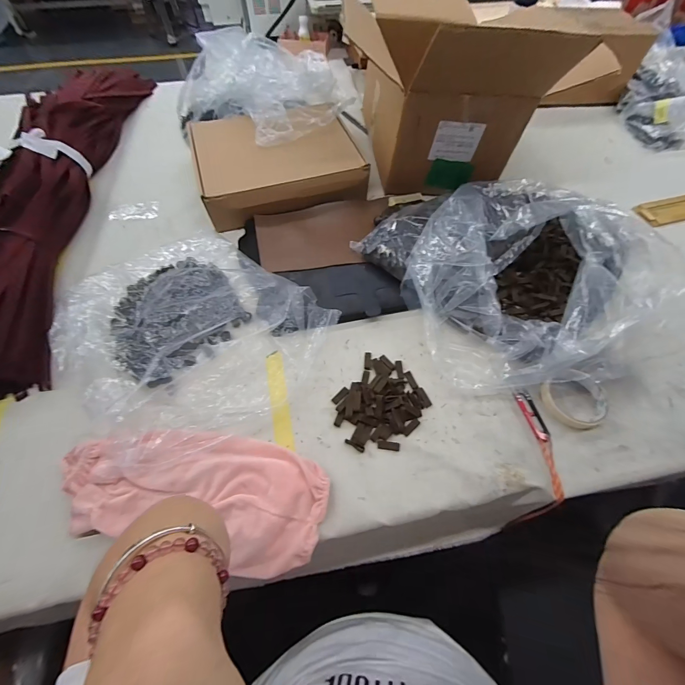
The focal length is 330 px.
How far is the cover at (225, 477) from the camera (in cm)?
38.3
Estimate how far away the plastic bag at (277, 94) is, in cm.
73.4
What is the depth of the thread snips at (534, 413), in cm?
47.4
